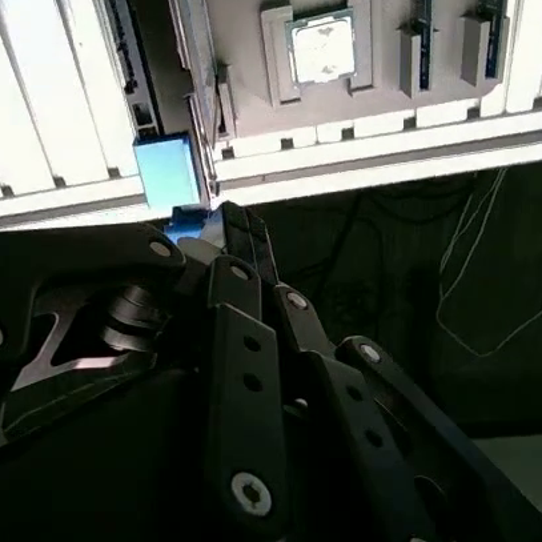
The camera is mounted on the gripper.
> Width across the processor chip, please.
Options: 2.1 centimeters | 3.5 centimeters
3.5 centimeters
